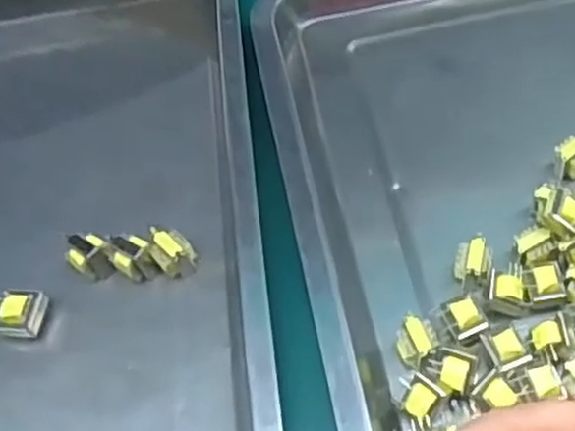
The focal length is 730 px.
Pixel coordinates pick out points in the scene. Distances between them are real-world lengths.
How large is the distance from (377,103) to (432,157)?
1.83 inches

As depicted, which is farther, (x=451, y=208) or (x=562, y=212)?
(x=451, y=208)

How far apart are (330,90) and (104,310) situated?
0.164 m

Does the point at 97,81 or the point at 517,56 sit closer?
the point at 517,56

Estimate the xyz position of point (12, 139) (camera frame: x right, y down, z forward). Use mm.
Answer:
(-148, -42, 438)

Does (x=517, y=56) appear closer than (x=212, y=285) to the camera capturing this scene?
No

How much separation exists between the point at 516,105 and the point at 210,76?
0.173 m

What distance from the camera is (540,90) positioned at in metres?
0.390

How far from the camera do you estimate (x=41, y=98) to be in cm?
44.9

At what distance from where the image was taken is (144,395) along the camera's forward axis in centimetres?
33.4

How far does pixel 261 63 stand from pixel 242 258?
0.397 feet

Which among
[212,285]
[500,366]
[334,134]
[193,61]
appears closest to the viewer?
[500,366]

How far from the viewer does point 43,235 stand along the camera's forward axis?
38.9cm

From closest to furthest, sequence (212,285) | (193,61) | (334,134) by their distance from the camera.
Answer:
(212,285) → (334,134) → (193,61)

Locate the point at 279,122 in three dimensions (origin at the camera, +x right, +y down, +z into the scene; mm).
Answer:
(-3, -48, 381)

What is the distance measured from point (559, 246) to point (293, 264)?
123 millimetres

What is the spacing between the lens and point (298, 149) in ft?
1.217

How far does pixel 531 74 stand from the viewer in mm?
396

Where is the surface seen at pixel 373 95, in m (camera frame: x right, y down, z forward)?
(0.048, -0.067, 0.402)

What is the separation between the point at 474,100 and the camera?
15.46 inches

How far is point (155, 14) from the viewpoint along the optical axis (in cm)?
45.6

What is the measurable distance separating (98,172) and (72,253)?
0.219 feet

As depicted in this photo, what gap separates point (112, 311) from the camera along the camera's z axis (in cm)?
36.1
